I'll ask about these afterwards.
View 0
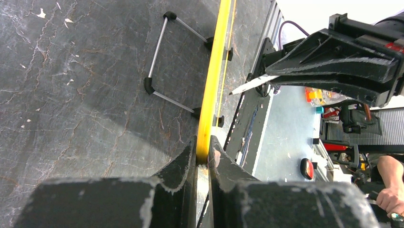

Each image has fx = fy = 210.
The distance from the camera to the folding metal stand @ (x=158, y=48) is 333 mm.
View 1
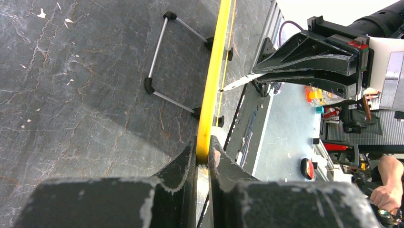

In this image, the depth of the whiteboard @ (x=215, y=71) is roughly 111 mm.
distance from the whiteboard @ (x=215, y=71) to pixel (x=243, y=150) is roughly 396 mm
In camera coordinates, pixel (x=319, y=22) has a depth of 259 mm.
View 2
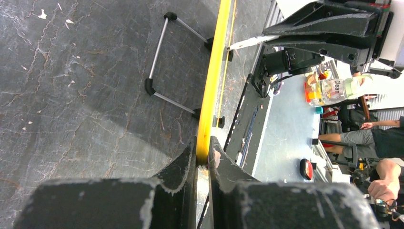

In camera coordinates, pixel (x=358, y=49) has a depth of 226 mm.
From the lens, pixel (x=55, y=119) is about 223 mm away.
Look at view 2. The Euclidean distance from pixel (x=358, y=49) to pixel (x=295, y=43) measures 72 mm.
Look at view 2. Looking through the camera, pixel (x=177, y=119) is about 349 mm away.
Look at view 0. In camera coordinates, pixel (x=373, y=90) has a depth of 208 mm.
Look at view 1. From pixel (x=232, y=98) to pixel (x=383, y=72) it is 295 mm.
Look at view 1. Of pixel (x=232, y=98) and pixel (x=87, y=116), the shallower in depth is pixel (x=87, y=116).
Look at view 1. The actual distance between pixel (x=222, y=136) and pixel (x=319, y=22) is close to 261 mm.
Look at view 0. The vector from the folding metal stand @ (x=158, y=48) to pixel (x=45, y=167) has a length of 223 mm.
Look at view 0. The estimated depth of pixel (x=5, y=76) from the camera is 198 mm.
